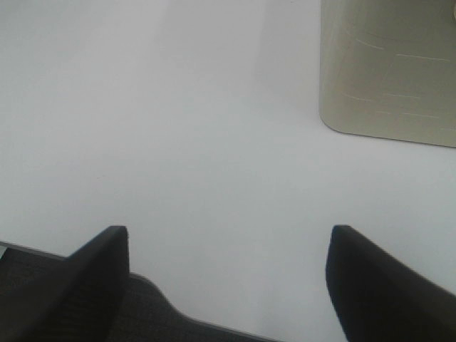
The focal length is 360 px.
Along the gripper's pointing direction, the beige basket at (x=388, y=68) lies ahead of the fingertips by 0.231 meters.
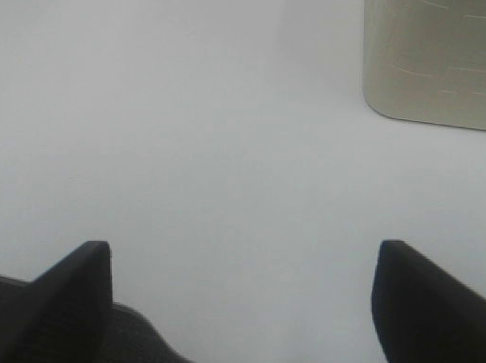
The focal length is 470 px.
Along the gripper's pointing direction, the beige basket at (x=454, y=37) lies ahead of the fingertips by 0.233 meters.
